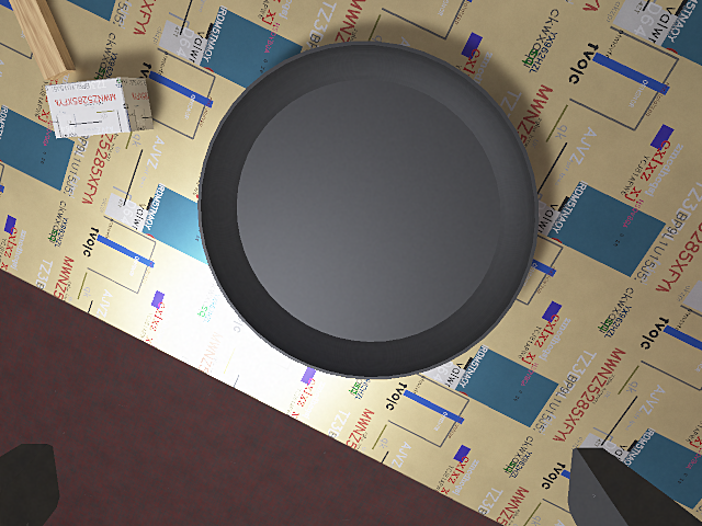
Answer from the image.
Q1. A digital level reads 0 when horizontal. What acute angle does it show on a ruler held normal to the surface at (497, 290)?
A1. approx. 52 degrees

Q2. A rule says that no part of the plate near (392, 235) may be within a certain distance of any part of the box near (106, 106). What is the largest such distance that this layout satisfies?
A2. approx. 0.06 meters

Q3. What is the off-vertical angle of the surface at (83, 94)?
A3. approx. 90 degrees

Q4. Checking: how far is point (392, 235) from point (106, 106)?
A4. approx. 0.24 meters

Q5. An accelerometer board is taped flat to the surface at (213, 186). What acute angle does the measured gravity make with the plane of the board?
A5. approx. 49 degrees

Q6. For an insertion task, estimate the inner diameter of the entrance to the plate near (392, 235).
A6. approx. 0.26 meters

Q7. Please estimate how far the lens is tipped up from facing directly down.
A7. approx. 19 degrees

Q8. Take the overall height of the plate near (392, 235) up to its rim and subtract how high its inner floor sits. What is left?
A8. approx. 0.02 meters

